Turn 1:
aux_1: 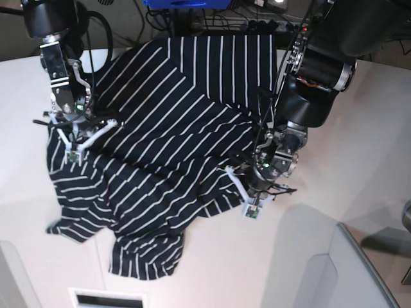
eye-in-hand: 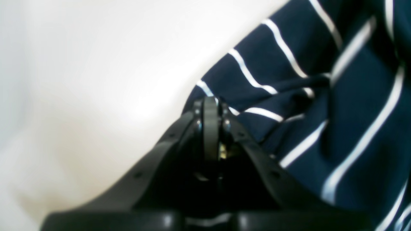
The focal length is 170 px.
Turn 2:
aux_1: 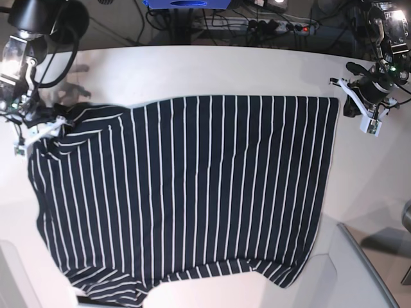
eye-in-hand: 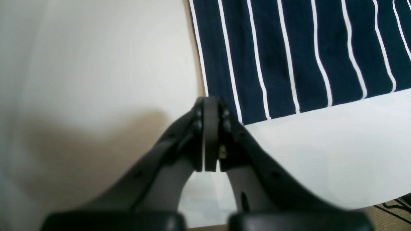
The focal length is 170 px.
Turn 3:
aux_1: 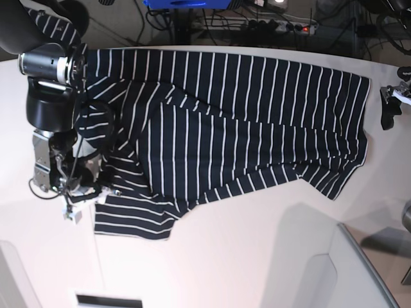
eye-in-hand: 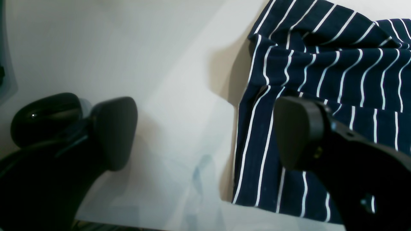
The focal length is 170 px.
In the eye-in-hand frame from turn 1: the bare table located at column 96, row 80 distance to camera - 12.6 cm
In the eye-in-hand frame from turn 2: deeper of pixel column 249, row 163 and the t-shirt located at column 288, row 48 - the t-shirt located at column 288, row 48
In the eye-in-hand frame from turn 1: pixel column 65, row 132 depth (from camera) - 13.1 cm
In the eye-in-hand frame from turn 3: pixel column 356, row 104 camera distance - 20.8 cm
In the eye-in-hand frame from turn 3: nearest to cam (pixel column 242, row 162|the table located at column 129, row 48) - pixel column 242, row 162
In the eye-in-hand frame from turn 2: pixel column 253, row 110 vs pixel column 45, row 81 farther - pixel column 45, row 81
